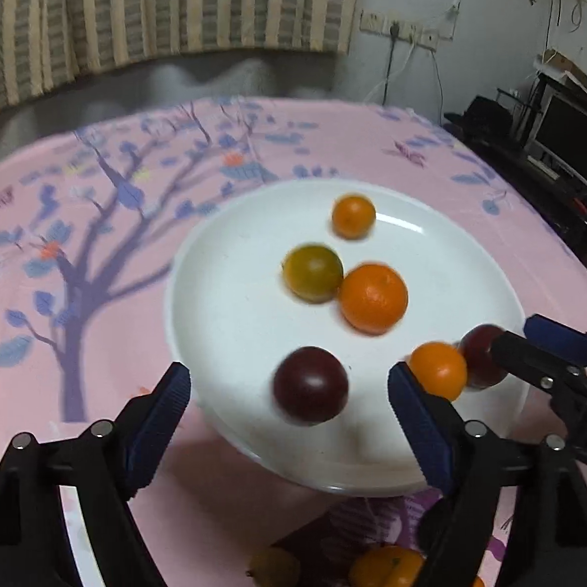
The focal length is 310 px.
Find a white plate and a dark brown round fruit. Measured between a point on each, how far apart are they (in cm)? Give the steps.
White plate: pixel (232, 318), depth ≈ 19.8 cm
Dark brown round fruit: pixel (310, 381), depth ≈ 14.1 cm
Difference across the image ≈ 5.3 cm
Depth difference = 19.8 - 14.1 = 5.7 cm
Straight-line distance = √(difference across the image² + depth difference²) = √(5.3² + 5.7²) = 7.8 cm
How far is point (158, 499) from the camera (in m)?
0.124
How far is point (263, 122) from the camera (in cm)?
43.2
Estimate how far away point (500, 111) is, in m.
0.787
